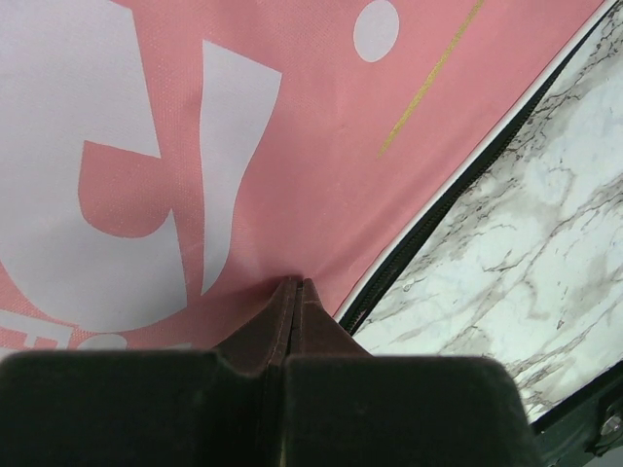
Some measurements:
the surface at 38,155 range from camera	10 cm.
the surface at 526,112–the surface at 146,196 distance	15 cm.
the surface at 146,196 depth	11 cm.
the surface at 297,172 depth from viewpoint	12 cm.
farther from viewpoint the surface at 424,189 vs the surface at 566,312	The surface at 566,312.
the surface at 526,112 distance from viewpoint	16 cm.
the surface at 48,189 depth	10 cm.
